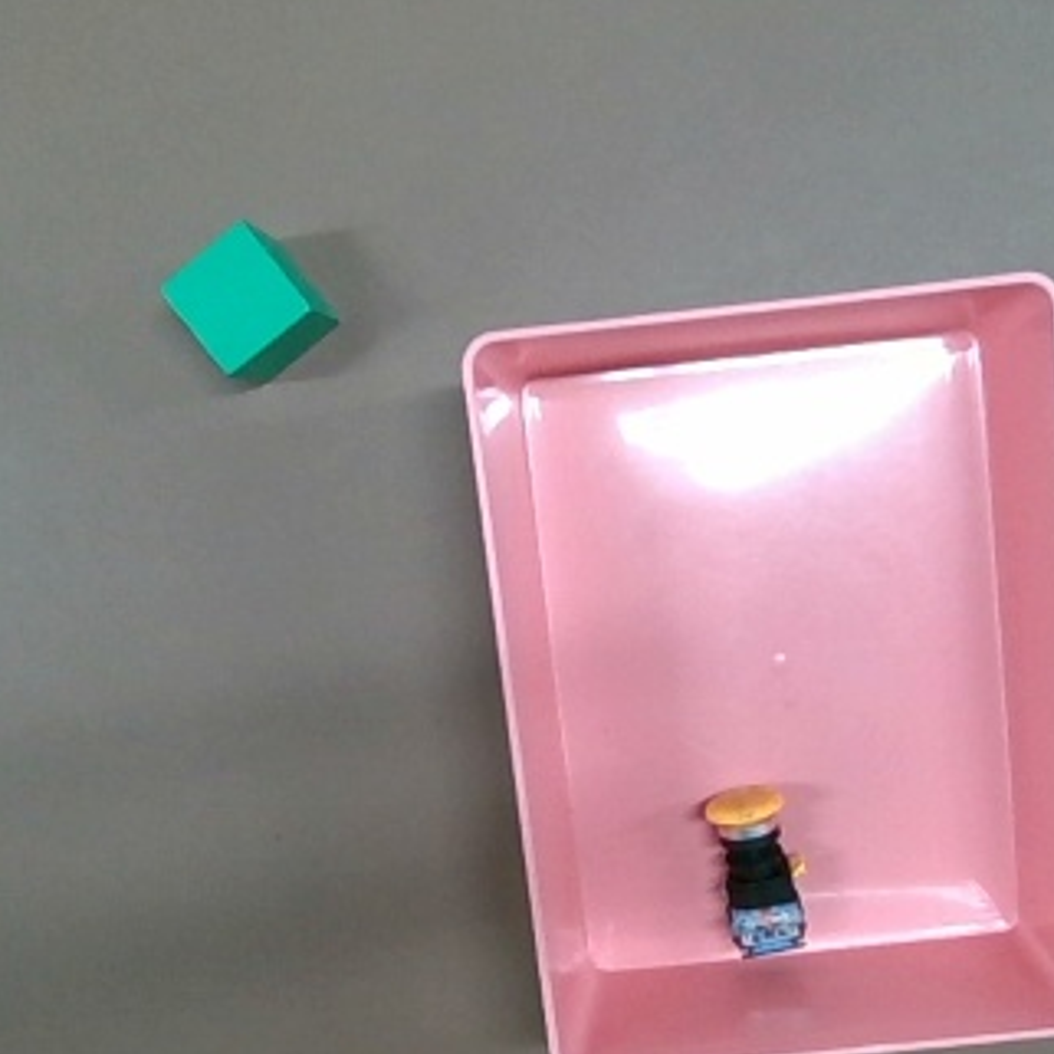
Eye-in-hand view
1. For my lab report, what is the width of the green cube (meters)? Round it.
0.06 meters
2. How far is the green cube at pixel (251, 307) away from the tray at pixel (1049, 638) (meters)? Round it.
0.38 meters
